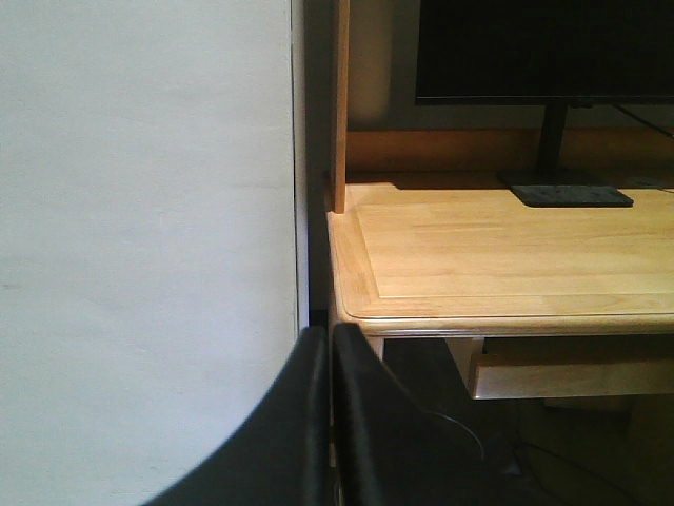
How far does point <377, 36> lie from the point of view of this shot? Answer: about 100.6cm
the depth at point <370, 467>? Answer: about 6.5cm
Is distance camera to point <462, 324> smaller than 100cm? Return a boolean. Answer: true
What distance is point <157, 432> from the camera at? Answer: about 95.7cm
